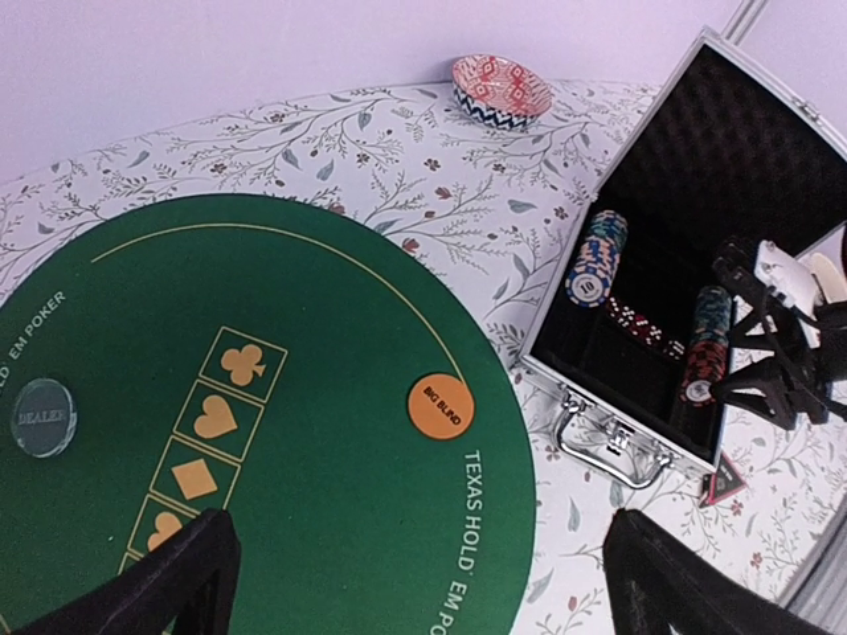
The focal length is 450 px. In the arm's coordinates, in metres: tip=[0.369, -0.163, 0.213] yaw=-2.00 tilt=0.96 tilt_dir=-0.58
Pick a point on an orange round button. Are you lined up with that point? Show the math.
Orange round button: at (440, 397)
Where the gripper would land if it went straight down: (356, 537)
Error right in the image ≈ 0.057 m
Error up in the image ≈ 0.102 m
Image right, in the arm's axes = (cos(yaw), sin(yaw)) = (cos(-2.00), sin(-2.00)) = (-0.416, -0.909)
Image up, in the arm's axes = (-sin(yaw), cos(yaw)) = (0.909, -0.416)
Move = error right × image right + error up × image up = 0.057 × (-0.416, -0.909) + 0.102 × (0.909, -0.416) = (0.069, -0.094) m
Goal = tip + move = (0.369, -0.163) + (0.069, -0.094) = (0.438, -0.257) m
Length of the move = √(0.069² + (-0.094)²) = 0.117 m
Lined up (within 0.02 m)? 0.117 ≥ 0.02, so no
